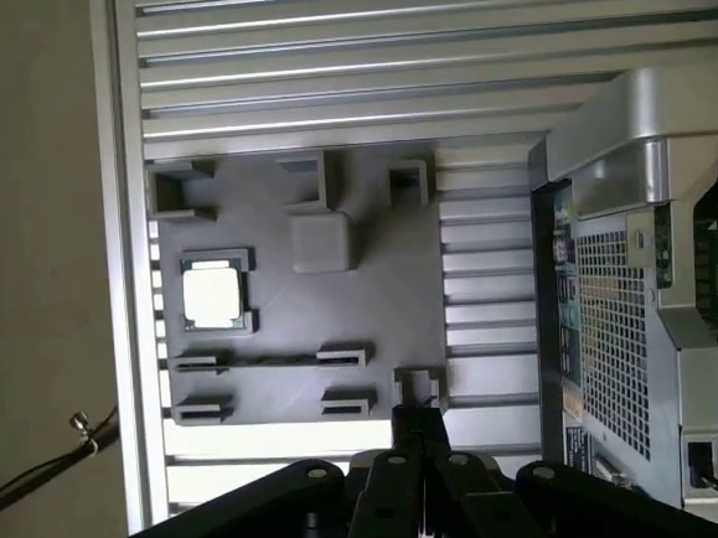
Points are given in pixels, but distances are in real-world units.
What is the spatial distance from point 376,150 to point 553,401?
0.22 m

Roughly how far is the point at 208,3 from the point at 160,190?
0.512 feet

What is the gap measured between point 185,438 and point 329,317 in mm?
152

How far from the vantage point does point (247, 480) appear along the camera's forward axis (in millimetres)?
381

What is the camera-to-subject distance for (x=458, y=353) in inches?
14.56

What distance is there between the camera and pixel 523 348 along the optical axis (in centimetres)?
36.7

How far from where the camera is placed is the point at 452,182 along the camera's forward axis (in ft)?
1.21

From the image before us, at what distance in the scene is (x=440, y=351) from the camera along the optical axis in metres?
0.36

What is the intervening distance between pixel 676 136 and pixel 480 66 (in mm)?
199

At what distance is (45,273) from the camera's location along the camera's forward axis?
1.30m

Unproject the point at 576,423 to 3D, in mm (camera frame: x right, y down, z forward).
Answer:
(152, 108, 335)

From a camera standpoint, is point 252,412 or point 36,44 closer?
point 252,412

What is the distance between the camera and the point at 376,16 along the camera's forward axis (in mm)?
372

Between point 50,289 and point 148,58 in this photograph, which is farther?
point 50,289

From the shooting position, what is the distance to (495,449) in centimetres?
36.6

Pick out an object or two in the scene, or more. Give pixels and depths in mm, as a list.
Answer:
- cpu (213, 291): 360 mm
- grey fixture tray (378, 304): 366 mm

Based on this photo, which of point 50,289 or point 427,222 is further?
point 50,289

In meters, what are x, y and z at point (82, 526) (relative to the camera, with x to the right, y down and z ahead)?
(-0.740, 0.689, 1.282)
